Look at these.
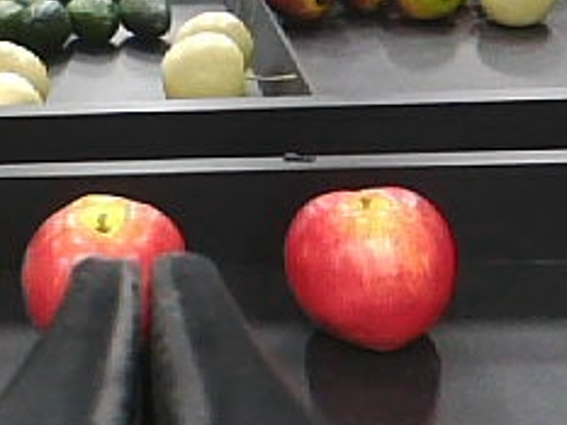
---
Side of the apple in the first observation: right.
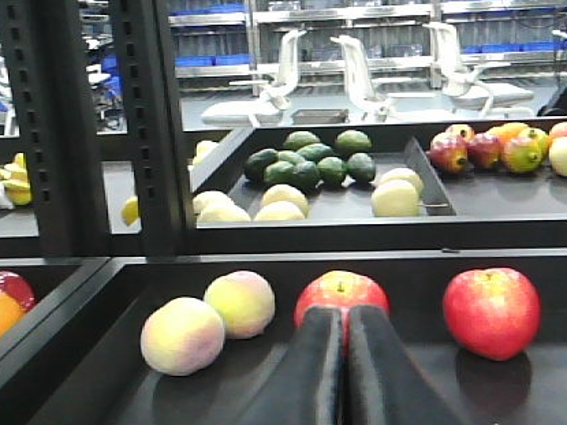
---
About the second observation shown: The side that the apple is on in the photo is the right.
